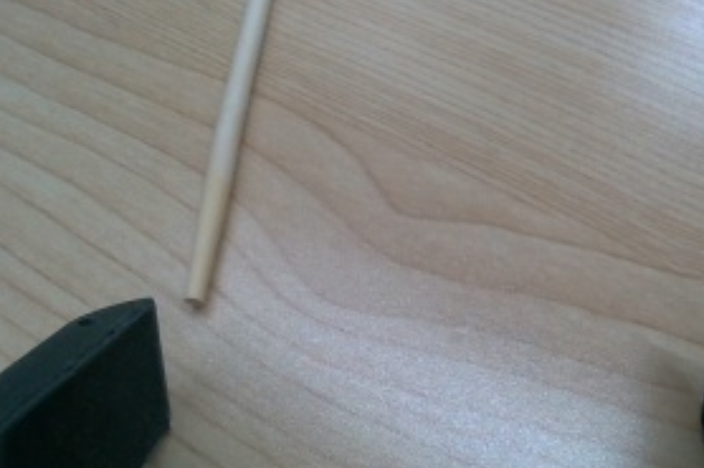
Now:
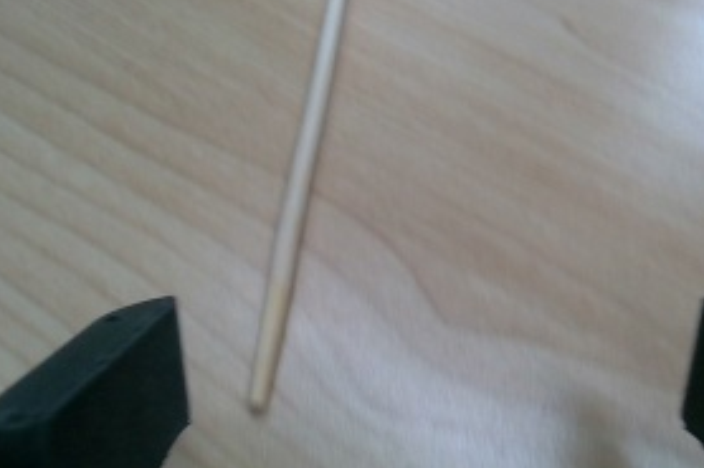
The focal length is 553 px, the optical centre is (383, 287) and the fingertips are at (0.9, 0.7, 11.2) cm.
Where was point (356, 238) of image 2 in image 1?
[301, 134]
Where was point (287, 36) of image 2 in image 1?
out of view
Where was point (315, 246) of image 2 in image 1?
[257, 144]
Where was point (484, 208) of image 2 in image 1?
[439, 98]
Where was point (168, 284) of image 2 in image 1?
[114, 198]
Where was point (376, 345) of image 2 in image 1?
[321, 238]
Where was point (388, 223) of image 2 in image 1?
[334, 117]
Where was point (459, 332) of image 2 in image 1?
[414, 220]
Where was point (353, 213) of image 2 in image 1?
[296, 110]
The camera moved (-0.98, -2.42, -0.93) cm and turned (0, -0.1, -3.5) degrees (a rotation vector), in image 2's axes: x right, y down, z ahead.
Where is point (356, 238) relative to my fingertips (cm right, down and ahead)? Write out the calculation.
Same point in image 1: (301, 134)
Lens distortion: small
With the camera's turn undone = (301, 134) rotated by (0, 0.1, 3.5) degrees = (311, 129)
Disparity in y = 129 - 238 = -109 px
Pixels from centre = 129 - 287 = -158 px
Depth = (focal length * move down - pixels from centre * move ahead) / disparity = (553 * (-2.42) - (-158) * (-0.93)) / (-109) = (-1338.26 - 146.94) / (-109) = -1485.2 / (-109) = 13.6 cm
Right of the camera = (x - centre x) * depth / focal length = (356 - 383) * 13.6 / 553 = -0.7 cm
Down from the camera = (y - centre y) * depth / focal length = (238 - 287) * 13.6 / 553 = -1.2 cm
From the fingertips = (right, down, depth) - fingertips = (-0.7, -1.2, 13.6) - (0.9, 0.7, 11.2) = (-1.6, -1.9, 2.4) cm
Would the fingertips close on that exact spot? no
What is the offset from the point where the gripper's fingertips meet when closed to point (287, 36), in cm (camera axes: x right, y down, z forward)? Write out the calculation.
Same point in image 1: out of view, so can't triangulate
Estimated depth: about 16.7 cm
Right of the camera = (x - centre x) * depth / focal length = (287 - 383) * 16.7 / 553 = -2.9 cm
Down from the camera = (y - centre y) * depth / focal length = (36 - 287) * 16.7 / 553 = -7.6 cm
From the fingertips = (right, down, depth) - fingertips = (-2.9, -7.6, 16.7) - (0.9, 0.7, 11.2) = (-3.8, -8.3, 5.5) cm
Would the fingertips close on that exact spot? no
